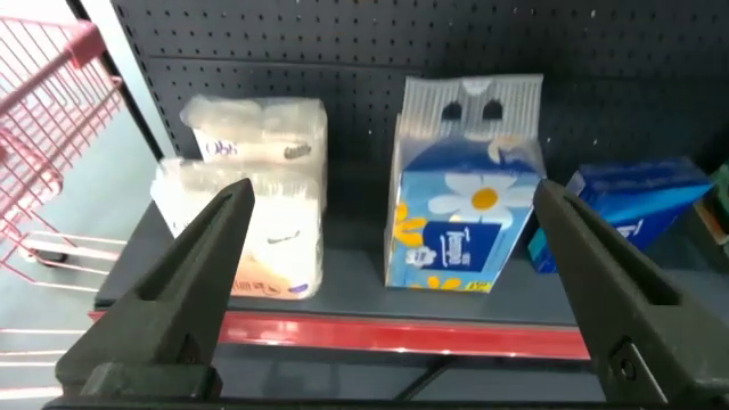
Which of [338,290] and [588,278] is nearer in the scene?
[588,278]

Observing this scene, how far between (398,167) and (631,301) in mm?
288

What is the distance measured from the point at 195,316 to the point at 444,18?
1.584 feet

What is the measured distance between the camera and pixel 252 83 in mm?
548

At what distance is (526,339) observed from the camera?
1.521 ft

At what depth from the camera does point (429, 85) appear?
34.0cm

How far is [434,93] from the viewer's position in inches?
13.54

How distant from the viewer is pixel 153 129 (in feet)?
2.212

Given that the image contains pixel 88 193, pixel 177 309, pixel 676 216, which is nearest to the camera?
pixel 177 309

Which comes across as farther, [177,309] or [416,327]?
[416,327]

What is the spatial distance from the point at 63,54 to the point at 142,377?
0.553m

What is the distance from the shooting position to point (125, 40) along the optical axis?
21.43 inches

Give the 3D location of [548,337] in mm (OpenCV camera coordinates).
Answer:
(225, 163, 462)

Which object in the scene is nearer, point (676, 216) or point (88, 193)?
point (676, 216)

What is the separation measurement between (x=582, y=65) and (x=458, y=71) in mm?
164

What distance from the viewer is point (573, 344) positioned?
0.465m

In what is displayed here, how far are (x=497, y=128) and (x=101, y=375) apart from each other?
363 mm

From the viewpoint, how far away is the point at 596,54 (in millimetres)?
492

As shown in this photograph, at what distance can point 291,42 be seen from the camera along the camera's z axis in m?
0.502

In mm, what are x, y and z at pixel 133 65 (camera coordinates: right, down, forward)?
(-359, -216, 577)

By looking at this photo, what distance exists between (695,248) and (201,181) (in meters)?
0.680

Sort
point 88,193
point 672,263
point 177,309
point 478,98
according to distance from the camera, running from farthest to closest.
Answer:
point 88,193
point 672,263
point 478,98
point 177,309

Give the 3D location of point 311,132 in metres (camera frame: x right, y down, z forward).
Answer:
(-0.065, -0.087, 0.454)
